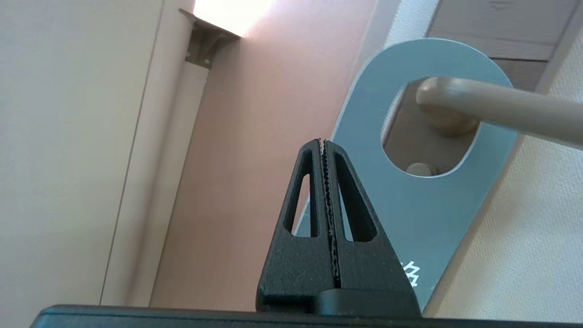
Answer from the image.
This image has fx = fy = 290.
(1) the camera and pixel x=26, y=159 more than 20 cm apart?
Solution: yes
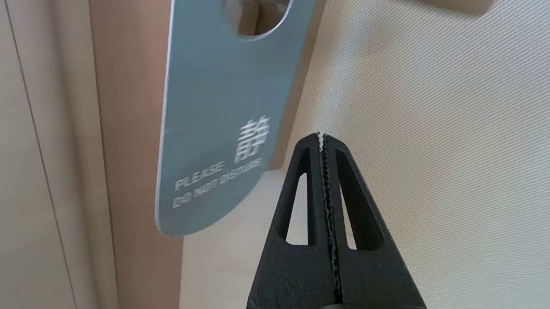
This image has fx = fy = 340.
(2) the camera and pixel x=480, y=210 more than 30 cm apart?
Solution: no
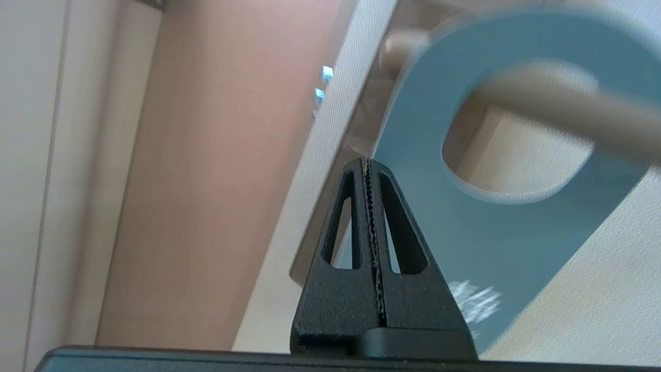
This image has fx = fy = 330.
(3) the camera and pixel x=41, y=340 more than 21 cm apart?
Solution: yes
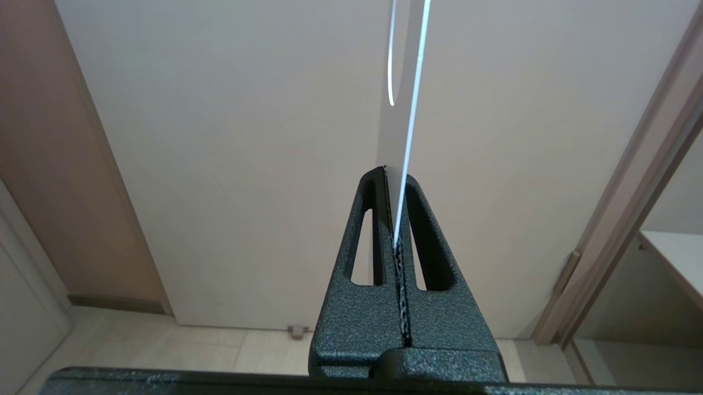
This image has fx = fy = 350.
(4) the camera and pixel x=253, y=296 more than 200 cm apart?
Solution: no
